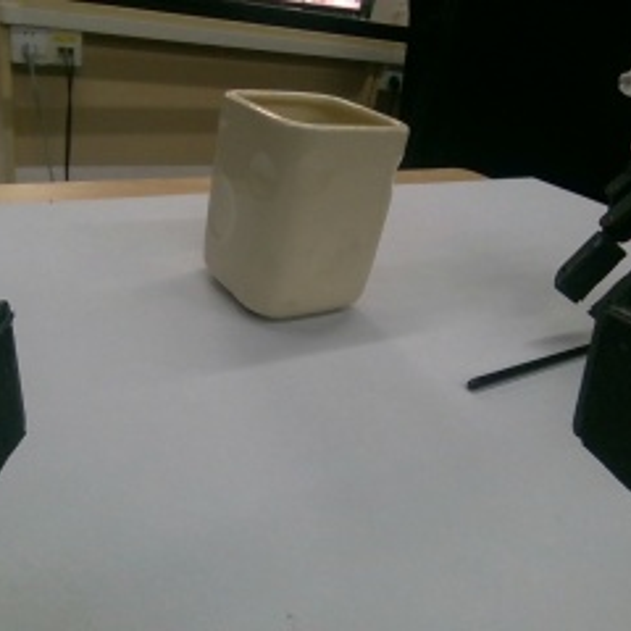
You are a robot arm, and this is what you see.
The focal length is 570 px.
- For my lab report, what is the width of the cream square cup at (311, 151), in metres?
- Roughly 0.095 m
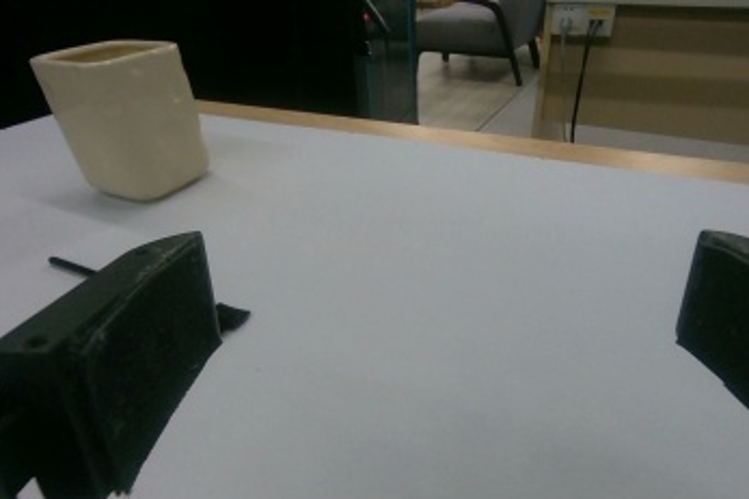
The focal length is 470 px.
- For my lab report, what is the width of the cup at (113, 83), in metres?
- Roughly 0.100 m
